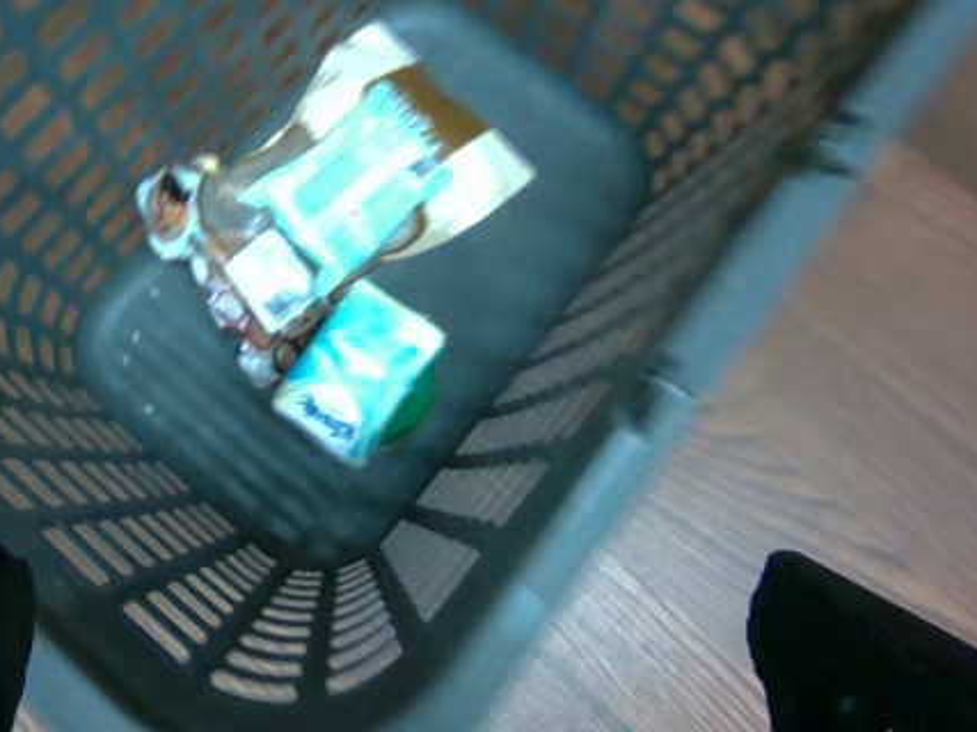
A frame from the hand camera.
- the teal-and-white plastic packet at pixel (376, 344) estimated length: 7.5 cm
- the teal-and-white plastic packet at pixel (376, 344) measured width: 5.0 cm
